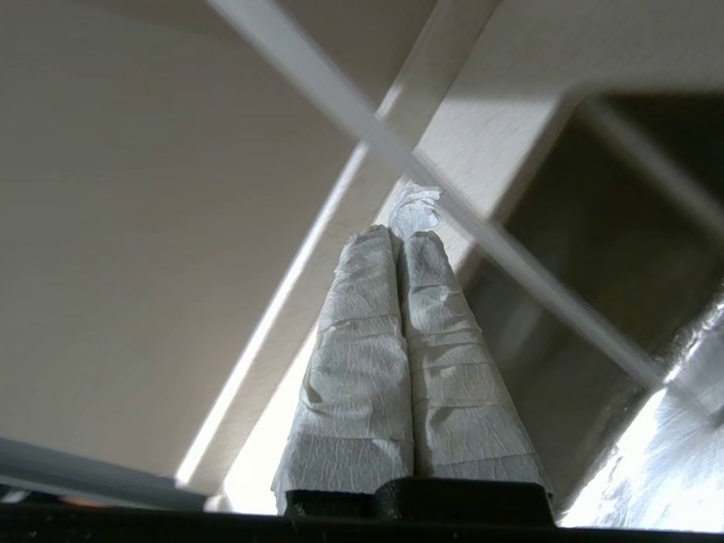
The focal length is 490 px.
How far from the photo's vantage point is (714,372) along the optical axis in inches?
13.93

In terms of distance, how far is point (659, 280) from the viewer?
0.372 meters

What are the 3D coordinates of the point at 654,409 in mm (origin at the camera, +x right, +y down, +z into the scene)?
(226, 107, 381)

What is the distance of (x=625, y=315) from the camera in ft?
1.231

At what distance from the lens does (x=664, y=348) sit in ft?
1.263

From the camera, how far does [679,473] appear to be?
0.350m

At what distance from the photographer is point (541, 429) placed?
1.295 feet

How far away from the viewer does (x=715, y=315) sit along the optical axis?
365 millimetres

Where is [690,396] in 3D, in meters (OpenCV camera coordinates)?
(0.241, 0.092, 0.362)

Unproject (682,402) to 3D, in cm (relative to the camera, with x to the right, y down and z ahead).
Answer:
(23.8, 9.7, 36.6)

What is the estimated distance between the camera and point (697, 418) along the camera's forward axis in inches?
13.90

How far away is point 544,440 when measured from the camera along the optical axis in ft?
1.307
